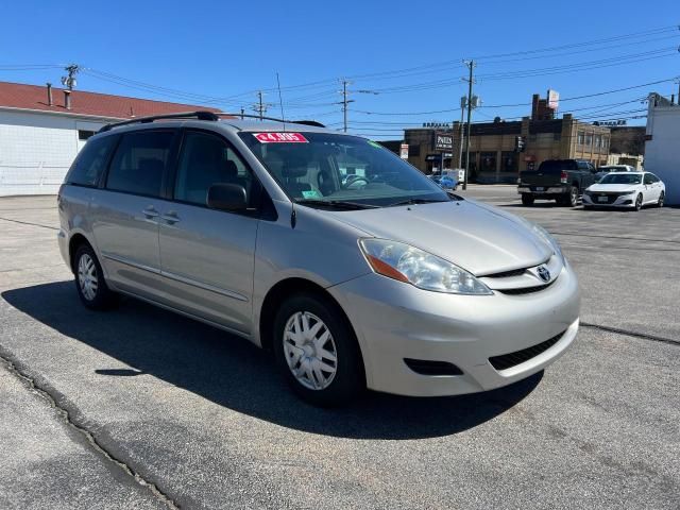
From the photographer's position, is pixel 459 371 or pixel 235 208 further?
pixel 235 208

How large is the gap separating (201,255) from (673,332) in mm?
4216

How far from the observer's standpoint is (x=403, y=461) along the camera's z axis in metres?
2.96

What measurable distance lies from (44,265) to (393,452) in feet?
24.0

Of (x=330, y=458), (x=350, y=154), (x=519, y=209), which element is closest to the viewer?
(x=330, y=458)

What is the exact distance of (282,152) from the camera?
416cm

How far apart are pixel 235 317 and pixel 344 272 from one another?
1.09m

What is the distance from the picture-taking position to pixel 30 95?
111ft

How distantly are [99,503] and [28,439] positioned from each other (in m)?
0.88

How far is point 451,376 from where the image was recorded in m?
3.10

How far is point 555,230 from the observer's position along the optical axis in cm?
1421

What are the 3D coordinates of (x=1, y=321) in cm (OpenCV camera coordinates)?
(-325, 64, 551)

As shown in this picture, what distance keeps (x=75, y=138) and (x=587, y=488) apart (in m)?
35.7

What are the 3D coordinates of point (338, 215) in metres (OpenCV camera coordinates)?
(-0.01, -0.24, 3.52)

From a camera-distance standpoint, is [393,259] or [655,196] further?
[655,196]

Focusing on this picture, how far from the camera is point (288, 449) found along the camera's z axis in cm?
308

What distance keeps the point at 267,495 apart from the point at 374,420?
0.95 metres

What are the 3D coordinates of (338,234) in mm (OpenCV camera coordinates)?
(-9, -121, 3350)

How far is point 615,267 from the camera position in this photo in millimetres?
8688

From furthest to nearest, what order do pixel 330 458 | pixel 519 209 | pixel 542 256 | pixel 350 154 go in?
pixel 519 209, pixel 350 154, pixel 542 256, pixel 330 458

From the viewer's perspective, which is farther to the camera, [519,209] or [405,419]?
[519,209]

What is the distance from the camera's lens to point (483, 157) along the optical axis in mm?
73312

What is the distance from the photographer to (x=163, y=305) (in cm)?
472
